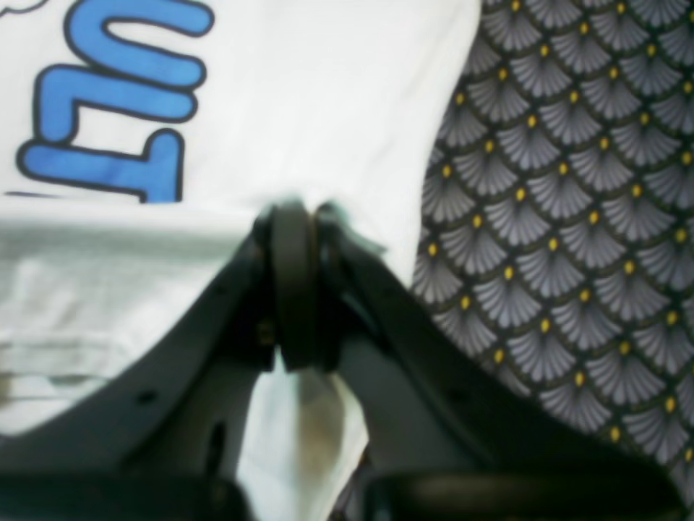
how far between the shirt located at (293, 94) and point (162, 25) Answer: Straight line: 0.070 m.
What distance separates the shirt located at (293, 94) from the camera? Answer: Somewhere near 0.186 m.
How far back from the lens is point (50, 131)? Answer: 0.164 m.
